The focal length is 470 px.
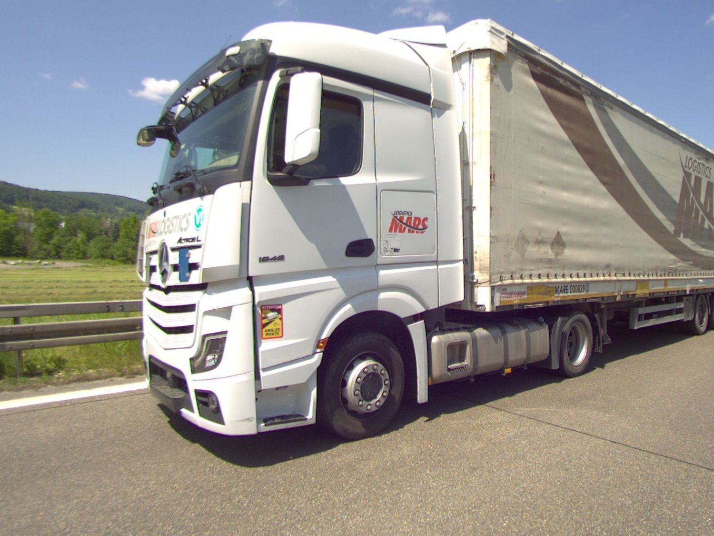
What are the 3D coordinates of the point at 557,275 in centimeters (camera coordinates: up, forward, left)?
(-9, 593, -258)

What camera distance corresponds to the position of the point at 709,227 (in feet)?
32.5

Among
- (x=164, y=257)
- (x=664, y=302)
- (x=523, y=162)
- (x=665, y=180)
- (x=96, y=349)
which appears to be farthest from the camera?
(x=664, y=302)

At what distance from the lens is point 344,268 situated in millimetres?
4065

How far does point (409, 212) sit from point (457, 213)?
71 cm

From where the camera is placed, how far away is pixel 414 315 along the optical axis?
14.8 feet

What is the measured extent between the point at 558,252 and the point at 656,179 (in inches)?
142

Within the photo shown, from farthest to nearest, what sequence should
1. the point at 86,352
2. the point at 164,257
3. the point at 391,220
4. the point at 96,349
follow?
the point at 86,352 > the point at 96,349 > the point at 164,257 > the point at 391,220

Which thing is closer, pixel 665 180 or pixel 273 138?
pixel 273 138

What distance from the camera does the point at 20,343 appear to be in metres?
6.15

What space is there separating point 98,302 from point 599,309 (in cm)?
796

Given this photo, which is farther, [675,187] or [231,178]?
[675,187]

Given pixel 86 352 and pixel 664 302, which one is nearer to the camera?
pixel 86 352

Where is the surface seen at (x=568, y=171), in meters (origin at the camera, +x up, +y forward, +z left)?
(1.23, 6.10, -2.80)

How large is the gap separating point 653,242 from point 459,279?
511 cm

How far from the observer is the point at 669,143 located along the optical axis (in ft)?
27.4

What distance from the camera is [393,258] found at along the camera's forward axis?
14.2 feet

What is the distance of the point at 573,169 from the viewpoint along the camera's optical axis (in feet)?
20.3

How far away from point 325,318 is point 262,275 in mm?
616

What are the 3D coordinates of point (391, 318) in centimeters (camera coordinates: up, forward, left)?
(-52, 507, -37)

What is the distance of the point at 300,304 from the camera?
12.4 feet

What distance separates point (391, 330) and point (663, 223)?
242 inches

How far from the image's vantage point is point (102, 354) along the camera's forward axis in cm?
690
